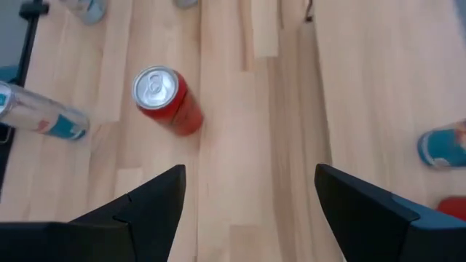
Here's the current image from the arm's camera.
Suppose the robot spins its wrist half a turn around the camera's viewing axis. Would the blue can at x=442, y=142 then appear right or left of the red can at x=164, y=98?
left
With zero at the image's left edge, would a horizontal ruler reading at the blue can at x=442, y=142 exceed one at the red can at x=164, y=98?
yes
